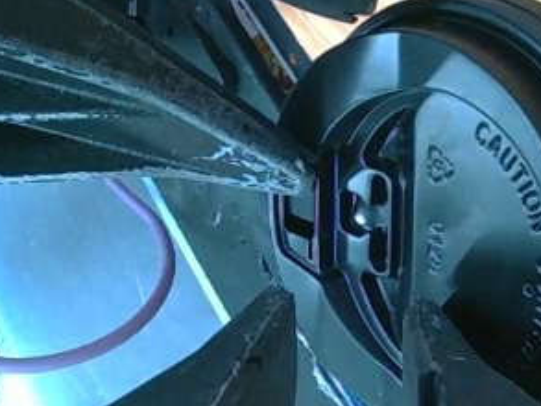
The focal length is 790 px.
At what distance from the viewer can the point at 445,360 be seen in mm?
102

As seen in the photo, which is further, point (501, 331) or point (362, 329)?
point (362, 329)

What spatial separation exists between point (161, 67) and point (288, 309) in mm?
47

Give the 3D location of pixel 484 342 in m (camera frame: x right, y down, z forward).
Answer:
(0.037, 0.024, 0.132)

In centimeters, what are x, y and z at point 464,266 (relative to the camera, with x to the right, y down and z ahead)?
(3.4, 1.1, 13.3)

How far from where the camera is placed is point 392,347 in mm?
152

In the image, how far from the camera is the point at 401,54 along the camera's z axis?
0.438ft

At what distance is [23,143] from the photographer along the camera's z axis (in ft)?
0.55

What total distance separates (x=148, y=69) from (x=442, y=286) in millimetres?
62

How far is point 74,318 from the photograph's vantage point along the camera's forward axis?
2.000ft

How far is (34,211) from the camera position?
2.048ft

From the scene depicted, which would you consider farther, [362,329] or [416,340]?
[362,329]

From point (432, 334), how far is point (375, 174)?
0.04m

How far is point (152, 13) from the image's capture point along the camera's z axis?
0.41 meters

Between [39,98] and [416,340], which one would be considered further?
[39,98]

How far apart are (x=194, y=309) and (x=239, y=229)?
0.254ft

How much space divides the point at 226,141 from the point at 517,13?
5.6 centimetres

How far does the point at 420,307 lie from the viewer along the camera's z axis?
5.07 inches

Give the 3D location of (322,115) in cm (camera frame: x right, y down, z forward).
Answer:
(1.0, -1.7, 15.3)

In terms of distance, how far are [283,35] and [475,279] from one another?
249mm

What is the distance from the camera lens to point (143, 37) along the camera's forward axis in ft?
0.44
